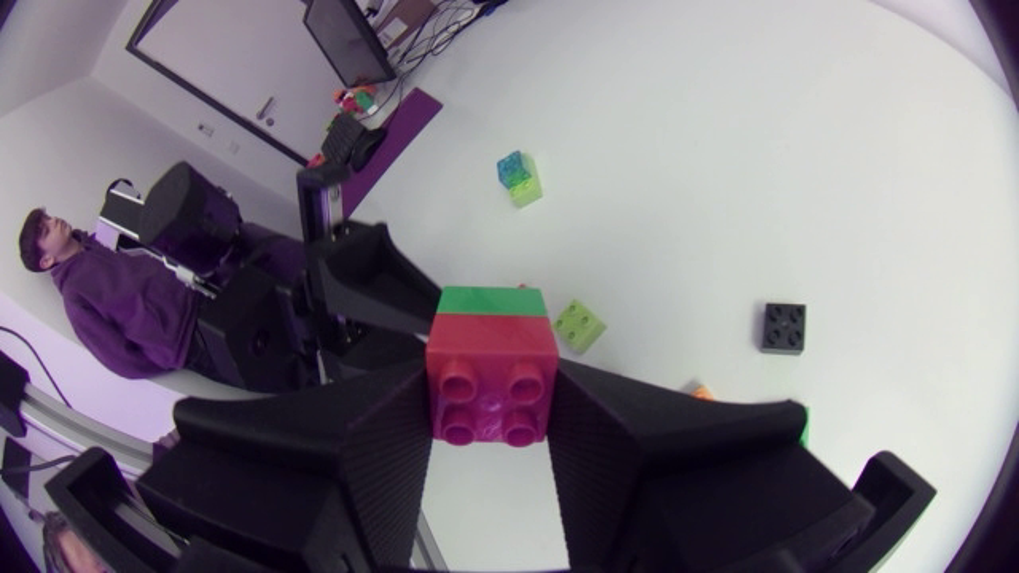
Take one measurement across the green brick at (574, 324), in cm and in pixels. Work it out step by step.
True span ≈ 3.4 cm
Edges: (562, 313), (593, 341)
Apparent span = √((593 − 562)² + (341 − 313)²) = 42 px
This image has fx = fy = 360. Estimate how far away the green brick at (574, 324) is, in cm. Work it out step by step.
Distance = focal length × true span ÷ apparent span = 360 × 3.4 ÷ 42 = 29.1 cm
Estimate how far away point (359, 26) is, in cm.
70.0
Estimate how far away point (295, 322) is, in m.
0.174
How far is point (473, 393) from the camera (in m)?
0.086
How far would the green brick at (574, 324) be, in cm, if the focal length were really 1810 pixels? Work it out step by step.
Distance = focal length × true span ÷ apparent span = 1810 × 3.4 ÷ 42 = 146.5 cm
